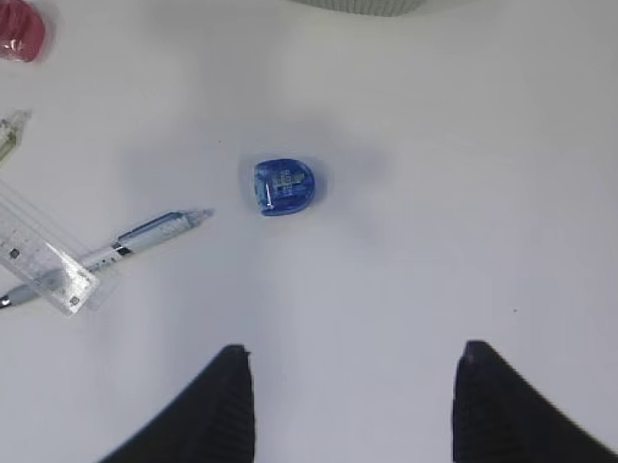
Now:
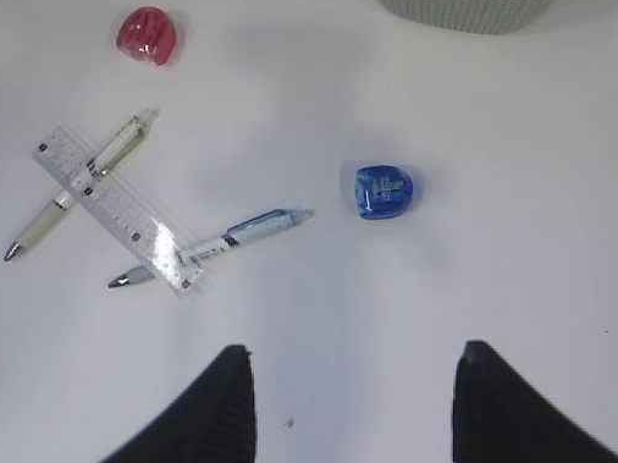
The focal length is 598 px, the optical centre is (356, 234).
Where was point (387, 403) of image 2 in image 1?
[303, 405]
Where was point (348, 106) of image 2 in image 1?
[241, 98]
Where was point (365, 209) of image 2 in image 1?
[267, 205]
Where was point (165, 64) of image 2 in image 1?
[34, 60]
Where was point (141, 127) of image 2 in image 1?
[11, 132]
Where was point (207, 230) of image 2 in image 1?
[95, 240]
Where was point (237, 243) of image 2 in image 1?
[130, 252]
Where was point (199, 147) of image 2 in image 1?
[80, 150]
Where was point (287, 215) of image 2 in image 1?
[183, 217]
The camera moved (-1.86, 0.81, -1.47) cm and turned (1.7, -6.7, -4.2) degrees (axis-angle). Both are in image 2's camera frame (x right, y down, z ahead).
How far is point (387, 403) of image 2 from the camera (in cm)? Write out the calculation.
Same point in image 1: (303, 405)
Lens distortion: small
With the camera's turn undone = (303, 405) rotated by (-1.7, 6.7, 4.2) degrees = (360, 422)
Disparity in x = 360 - 387 = -27 px
Pixels from centre = 360 - 356 = 4 px
Depth = (focal length * move right - pixels from centre * move ahead) / disparity = (598 * (-1.86) - 4 * (-1.47)) / (-27) = (-1112.28 - (-5.88)) / (-27) = -1106.4 / (-27) = 41.0 cm
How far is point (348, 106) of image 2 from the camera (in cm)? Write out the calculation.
Same point in image 1: (241, 98)
Lens distortion: small
With the camera's turn undone = (241, 98) rotated by (-1.7, 6.7, 4.2) degrees = (322, 113)
Disparity in x = 322 - 348 = -26 px
Pixels from centre = 322 - 356 = -34 px
Depth = (focal length * move right - pixels from centre * move ahead) / disparity = (598 * (-1.86) - (-34) * (-1.47)) / (-26) = (-1112.28 - 49.98) / (-26) = -1162.26 / (-26) = 44.7 cm
